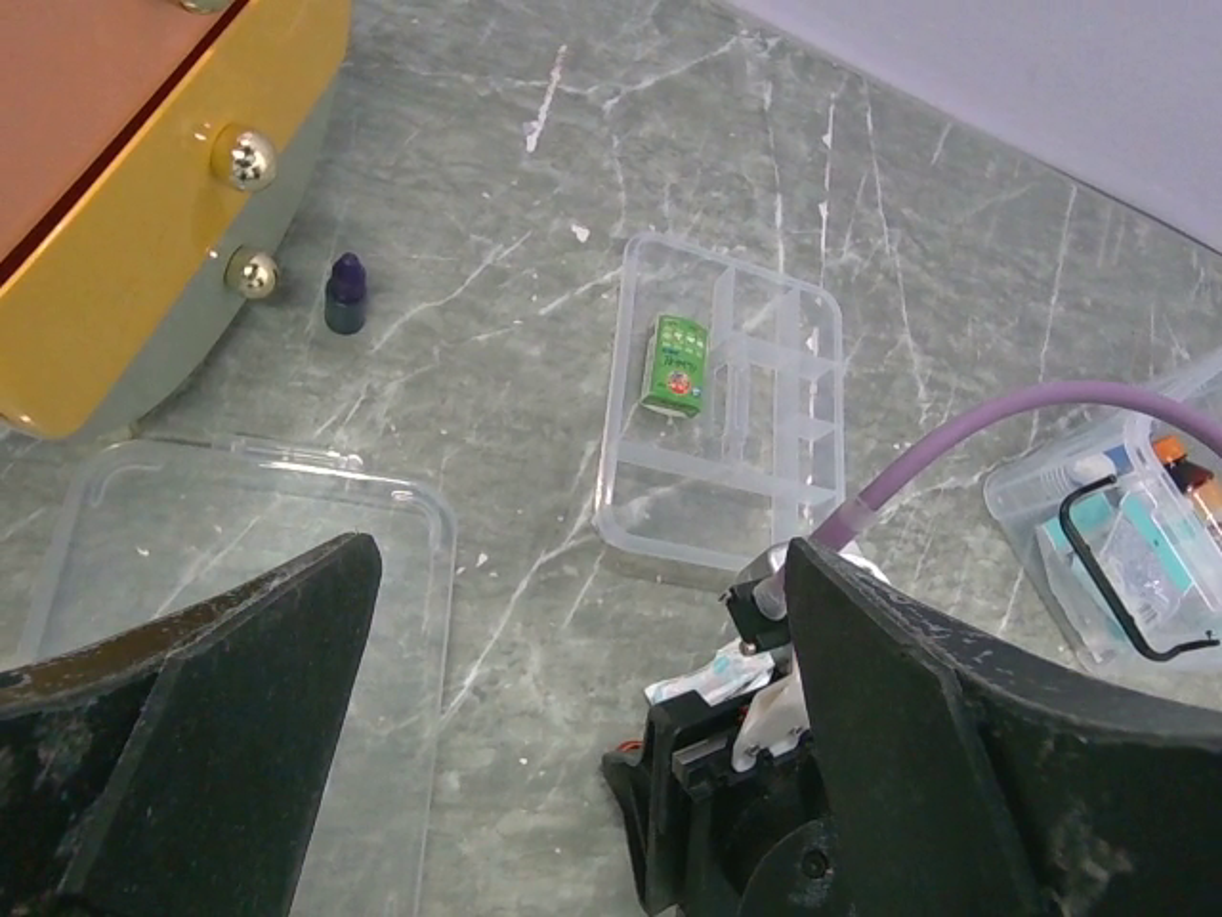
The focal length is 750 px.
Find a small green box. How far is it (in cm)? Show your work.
Location: (676, 358)
Edges: (669, 415), (680, 318)
Apparent span = sqrt((680 - 669)**2 + (415 - 318)**2) = 98 px
True span ~ 5.9 cm
Distance = focal length * true span / apparent span = 750 * 5.9 / 98 = 45.2 cm
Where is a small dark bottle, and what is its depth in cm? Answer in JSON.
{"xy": [346, 287], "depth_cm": 36.4}
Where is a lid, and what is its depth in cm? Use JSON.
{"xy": [167, 524], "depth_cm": 34.2}
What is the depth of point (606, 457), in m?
0.434
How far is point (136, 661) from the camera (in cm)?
8.2
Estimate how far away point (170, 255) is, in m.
0.263
